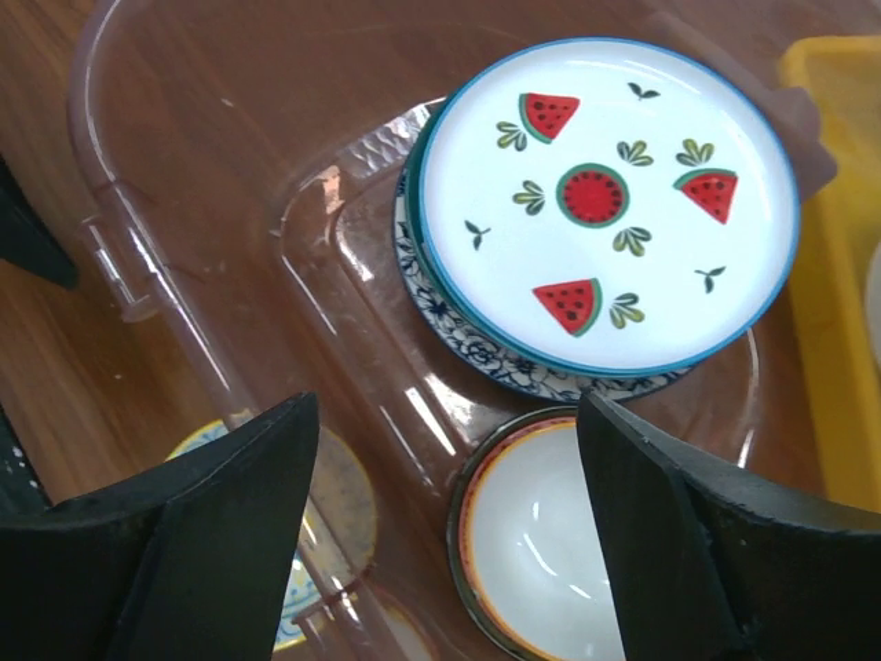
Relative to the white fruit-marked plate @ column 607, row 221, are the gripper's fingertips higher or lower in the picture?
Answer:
In the picture, the gripper's fingertips appear lower than the white fruit-marked plate @ column 607, row 221.
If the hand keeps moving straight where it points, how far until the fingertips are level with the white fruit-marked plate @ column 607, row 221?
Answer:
Close to 0.163 metres.
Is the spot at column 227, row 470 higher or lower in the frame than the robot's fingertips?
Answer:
In the frame, the spot at column 227, row 470 appears lower than the robot's fingertips.
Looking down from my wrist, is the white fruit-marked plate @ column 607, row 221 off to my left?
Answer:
nope
